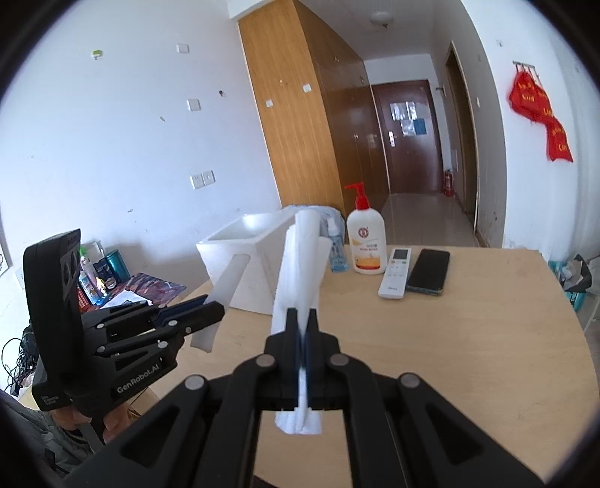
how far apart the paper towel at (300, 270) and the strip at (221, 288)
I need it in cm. approx 11.0cm
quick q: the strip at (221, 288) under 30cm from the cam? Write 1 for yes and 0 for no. 1
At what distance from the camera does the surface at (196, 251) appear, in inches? Close to 51.9in.
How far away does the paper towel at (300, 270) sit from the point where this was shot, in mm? 121mm, roughly.
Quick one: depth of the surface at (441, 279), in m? Roughly 0.391m.
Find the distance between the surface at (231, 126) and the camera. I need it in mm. It's about 1464mm away.
